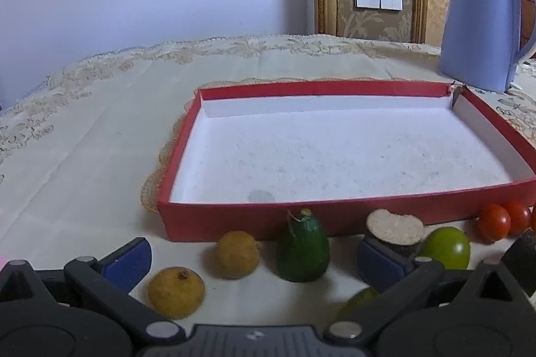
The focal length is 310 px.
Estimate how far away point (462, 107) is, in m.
0.310
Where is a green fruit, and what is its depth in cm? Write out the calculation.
Location: (304, 255)
Edges: (277, 245), (328, 245)
Size in the image = 328 - 277 = 51 px
Real size ≈ 2.8 cm
Distance from the camera = focal length * real size / size in the image = 310 * 2.8 / 51 = 17.0 cm
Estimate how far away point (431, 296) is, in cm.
7.9
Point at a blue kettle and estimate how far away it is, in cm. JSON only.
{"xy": [480, 53], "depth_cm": 38.2}
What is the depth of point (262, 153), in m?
0.271
